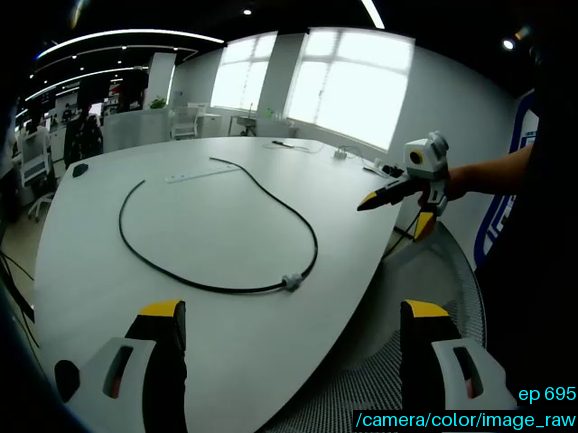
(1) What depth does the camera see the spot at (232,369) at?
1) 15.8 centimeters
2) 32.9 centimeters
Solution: 1
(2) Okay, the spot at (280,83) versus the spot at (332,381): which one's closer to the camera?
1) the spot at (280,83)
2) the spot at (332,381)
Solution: 2
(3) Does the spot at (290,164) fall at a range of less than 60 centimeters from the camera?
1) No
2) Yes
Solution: 1
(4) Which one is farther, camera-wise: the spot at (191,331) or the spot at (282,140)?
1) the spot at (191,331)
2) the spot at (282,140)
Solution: 2
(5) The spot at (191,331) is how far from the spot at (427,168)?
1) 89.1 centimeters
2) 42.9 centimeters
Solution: 2
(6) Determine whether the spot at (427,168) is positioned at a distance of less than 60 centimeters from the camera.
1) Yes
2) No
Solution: 1
